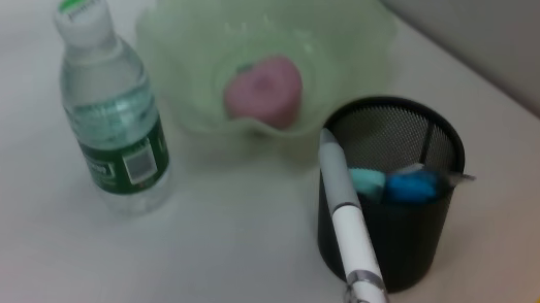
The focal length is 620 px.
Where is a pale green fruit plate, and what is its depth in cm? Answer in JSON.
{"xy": [240, 10], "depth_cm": 59.8}
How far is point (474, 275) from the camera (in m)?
0.420
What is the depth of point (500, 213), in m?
0.450
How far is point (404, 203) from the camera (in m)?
0.348
